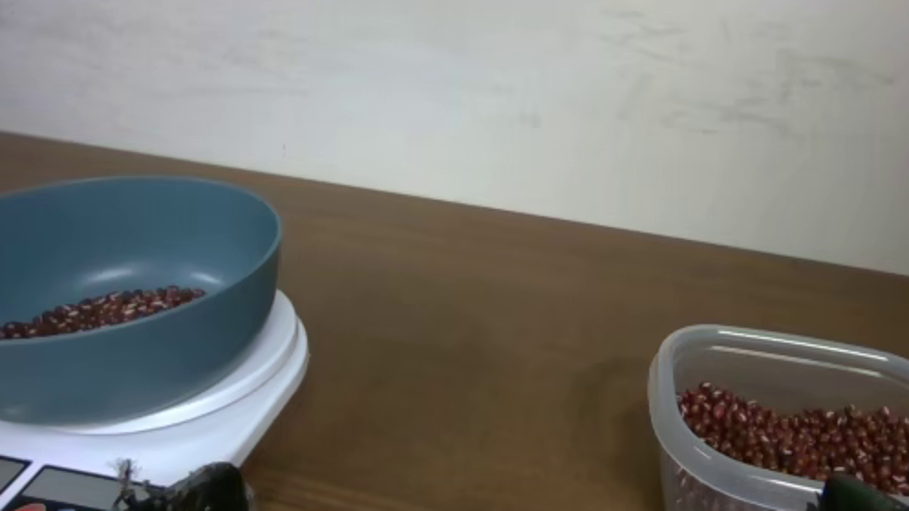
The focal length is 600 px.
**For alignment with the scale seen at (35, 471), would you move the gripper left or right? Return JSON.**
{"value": "left"}

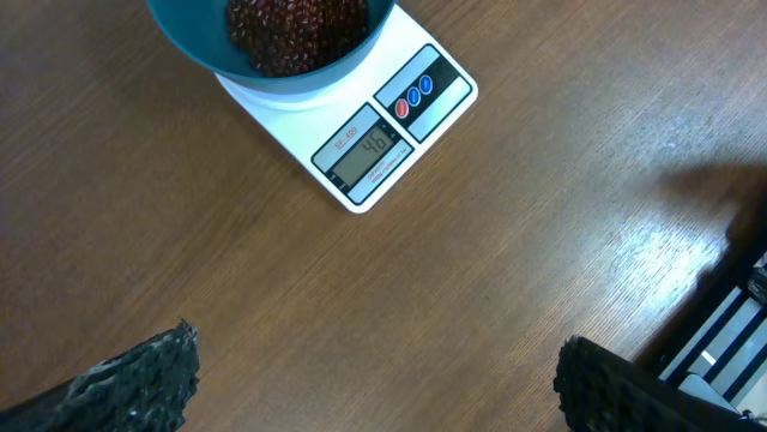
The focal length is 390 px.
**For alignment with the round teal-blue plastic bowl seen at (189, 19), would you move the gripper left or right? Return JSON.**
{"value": "left"}

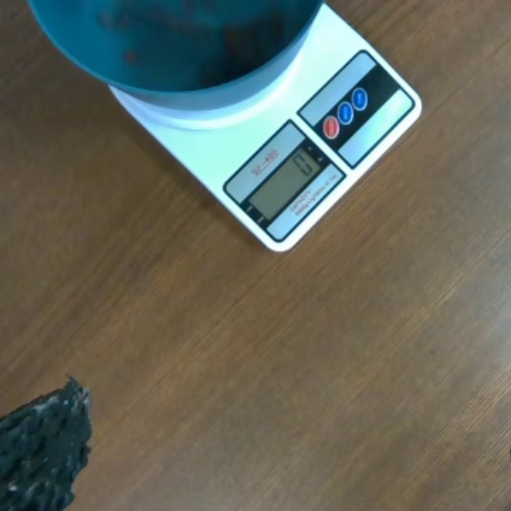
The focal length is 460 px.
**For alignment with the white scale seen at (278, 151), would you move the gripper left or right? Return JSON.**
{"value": "left"}

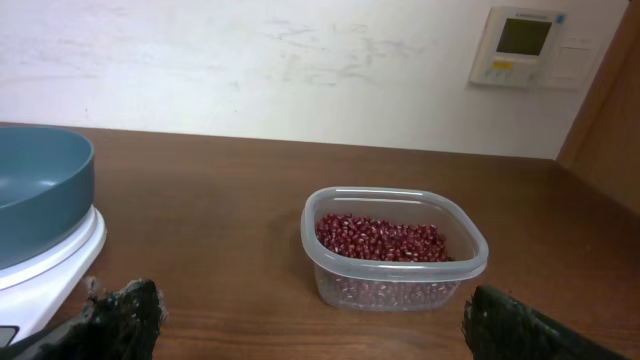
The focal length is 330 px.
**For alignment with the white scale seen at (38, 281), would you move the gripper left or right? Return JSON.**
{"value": "left"}

